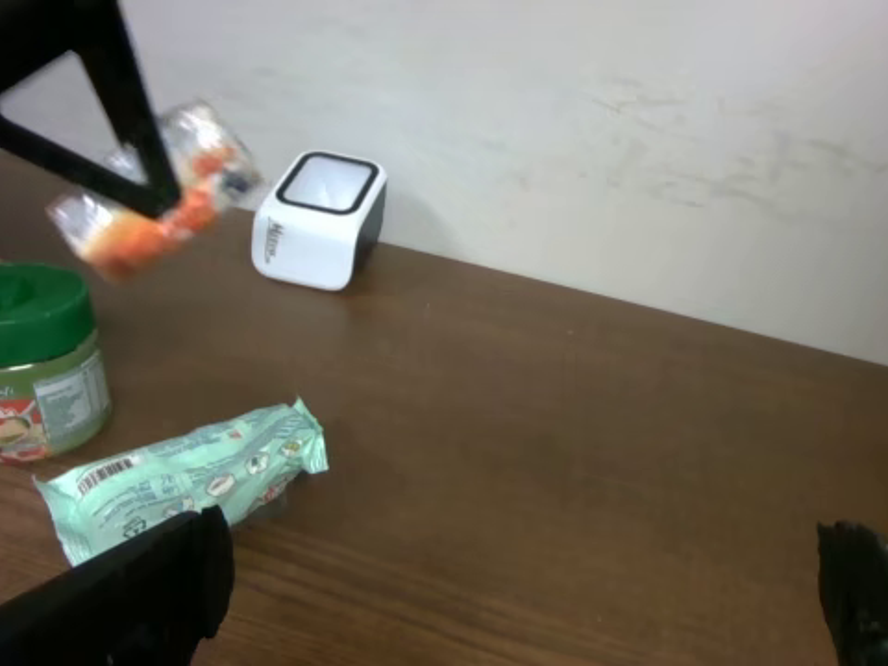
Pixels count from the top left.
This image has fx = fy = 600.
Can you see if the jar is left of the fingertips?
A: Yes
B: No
A
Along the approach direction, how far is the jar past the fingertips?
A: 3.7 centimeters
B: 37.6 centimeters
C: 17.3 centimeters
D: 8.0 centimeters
C
